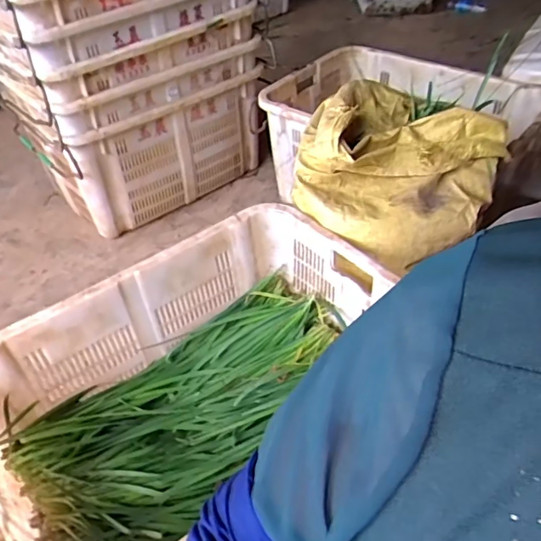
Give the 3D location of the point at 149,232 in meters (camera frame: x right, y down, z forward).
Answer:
(-0.369, -0.115, 1.568)

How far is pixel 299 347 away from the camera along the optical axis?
983 millimetres

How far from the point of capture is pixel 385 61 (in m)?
1.607

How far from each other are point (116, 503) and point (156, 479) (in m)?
0.066

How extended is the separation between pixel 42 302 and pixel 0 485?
2.195ft

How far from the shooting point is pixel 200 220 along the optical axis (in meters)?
1.614

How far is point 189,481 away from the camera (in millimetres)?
799

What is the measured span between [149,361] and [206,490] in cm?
29.7

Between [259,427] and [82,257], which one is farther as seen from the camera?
[82,257]

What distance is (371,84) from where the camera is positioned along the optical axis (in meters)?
1.103

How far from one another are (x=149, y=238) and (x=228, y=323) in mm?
621

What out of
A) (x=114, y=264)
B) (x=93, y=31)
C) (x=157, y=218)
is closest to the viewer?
(x=93, y=31)

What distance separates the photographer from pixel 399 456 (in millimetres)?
234

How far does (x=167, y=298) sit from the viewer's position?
0.973 m

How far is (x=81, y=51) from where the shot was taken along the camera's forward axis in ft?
3.905

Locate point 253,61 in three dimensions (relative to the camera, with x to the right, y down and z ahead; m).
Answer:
(-0.053, -0.635, 1.565)

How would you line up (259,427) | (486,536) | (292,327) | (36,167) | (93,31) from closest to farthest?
1. (486,536)
2. (259,427)
3. (292,327)
4. (93,31)
5. (36,167)

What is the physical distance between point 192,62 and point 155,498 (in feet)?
3.633

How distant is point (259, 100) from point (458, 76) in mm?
590

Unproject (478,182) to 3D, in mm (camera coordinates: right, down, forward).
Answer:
(417, -177, 1032)

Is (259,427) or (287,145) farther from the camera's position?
(287,145)

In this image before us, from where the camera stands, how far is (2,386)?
826mm

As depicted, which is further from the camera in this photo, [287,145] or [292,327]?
[287,145]
